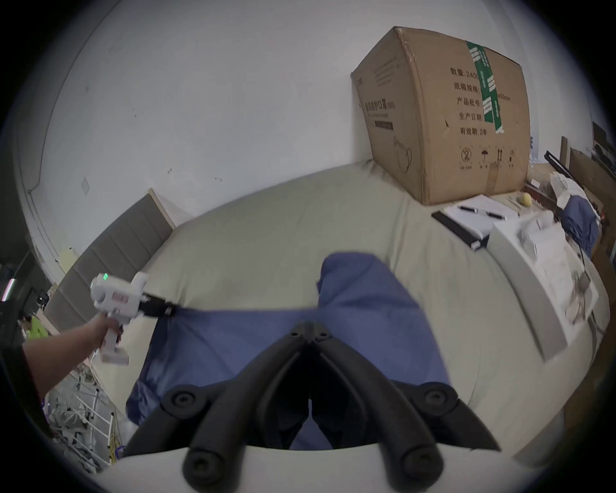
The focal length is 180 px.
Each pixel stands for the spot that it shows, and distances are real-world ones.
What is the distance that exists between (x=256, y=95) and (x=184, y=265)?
0.905 meters

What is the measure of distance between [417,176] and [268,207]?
583 millimetres

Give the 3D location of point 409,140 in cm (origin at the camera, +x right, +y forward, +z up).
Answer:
(29.3, 41.4, 30.7)

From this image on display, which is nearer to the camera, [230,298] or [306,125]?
[230,298]

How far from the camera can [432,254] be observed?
1.049 feet

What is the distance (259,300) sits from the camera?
1.222 feet

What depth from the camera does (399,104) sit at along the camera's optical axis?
374 millimetres

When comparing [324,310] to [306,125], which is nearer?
[324,310]

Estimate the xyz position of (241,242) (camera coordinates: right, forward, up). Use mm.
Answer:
(-226, 596, 14)

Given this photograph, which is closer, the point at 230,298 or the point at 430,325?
the point at 430,325

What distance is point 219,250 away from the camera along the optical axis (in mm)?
609

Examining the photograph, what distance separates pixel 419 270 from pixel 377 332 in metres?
0.154

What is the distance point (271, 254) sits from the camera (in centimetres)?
49.0

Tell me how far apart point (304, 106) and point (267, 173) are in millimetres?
444

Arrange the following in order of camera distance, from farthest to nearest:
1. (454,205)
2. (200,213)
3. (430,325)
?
(200,213), (454,205), (430,325)

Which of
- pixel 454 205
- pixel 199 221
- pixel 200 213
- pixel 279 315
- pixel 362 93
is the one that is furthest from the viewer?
pixel 200 213

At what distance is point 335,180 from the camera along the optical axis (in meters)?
0.780

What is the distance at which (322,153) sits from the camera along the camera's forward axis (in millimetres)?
933

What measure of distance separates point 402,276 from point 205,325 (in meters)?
0.422

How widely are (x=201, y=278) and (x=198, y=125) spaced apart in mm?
922

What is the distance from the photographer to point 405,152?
47.7cm

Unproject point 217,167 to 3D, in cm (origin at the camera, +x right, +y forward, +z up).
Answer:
(-55.7, 97.4, 49.0)

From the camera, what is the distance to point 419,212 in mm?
433
